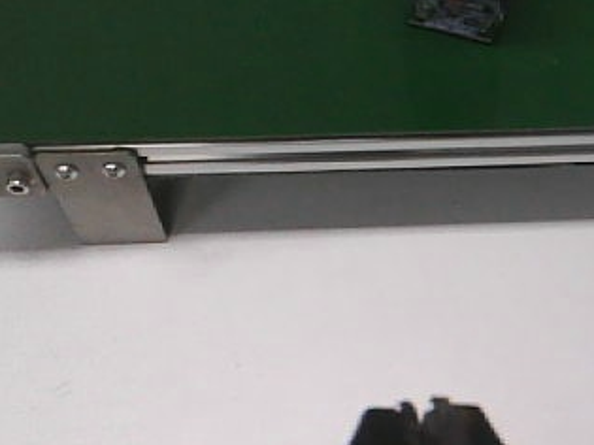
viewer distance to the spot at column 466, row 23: 33 centimeters
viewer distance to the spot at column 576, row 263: 37 centimeters
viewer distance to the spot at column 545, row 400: 35 centimeters
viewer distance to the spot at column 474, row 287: 37 centimeters
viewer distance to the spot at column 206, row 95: 34 centimeters
